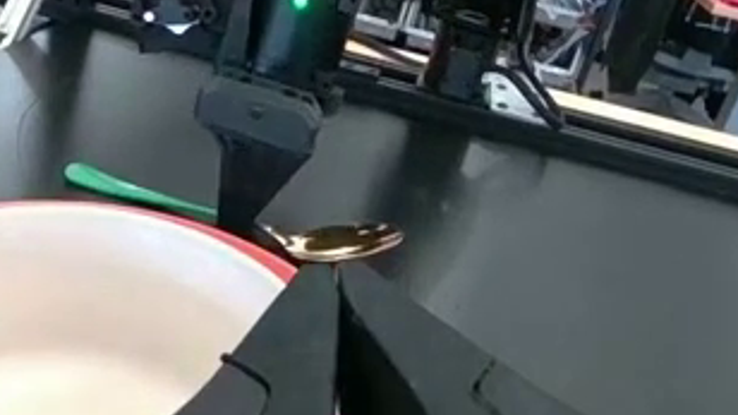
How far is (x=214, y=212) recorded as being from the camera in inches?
17.61

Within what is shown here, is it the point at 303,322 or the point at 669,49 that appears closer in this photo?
the point at 303,322

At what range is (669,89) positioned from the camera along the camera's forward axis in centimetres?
309.2

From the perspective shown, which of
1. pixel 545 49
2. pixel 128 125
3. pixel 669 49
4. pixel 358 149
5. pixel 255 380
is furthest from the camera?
pixel 669 49

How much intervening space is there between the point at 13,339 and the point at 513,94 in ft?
1.695

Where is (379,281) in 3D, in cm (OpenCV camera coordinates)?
(0.1, 0.9, 10.0)

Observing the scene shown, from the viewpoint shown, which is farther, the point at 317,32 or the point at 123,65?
the point at 123,65

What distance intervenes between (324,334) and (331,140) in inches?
20.35

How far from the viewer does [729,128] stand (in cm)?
262.2

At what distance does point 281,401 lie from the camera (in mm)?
66

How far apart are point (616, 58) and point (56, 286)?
2256mm

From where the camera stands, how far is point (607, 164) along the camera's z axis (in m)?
0.682

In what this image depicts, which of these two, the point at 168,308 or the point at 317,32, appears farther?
the point at 317,32

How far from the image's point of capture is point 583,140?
0.680 metres

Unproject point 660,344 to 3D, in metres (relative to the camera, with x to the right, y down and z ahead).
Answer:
(0.158, 0.075, 0.462)

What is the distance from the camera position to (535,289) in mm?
479

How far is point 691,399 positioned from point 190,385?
0.259 m

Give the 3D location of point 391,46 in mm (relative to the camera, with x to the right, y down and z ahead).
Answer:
(19, -153, 746)

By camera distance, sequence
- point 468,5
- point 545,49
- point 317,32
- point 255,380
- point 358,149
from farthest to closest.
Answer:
1. point 545,49
2. point 468,5
3. point 358,149
4. point 317,32
5. point 255,380

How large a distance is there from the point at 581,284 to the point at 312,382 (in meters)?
0.449

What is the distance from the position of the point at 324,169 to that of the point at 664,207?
0.890ft

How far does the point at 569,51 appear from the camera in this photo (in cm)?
226.8

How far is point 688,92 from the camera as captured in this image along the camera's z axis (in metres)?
3.052
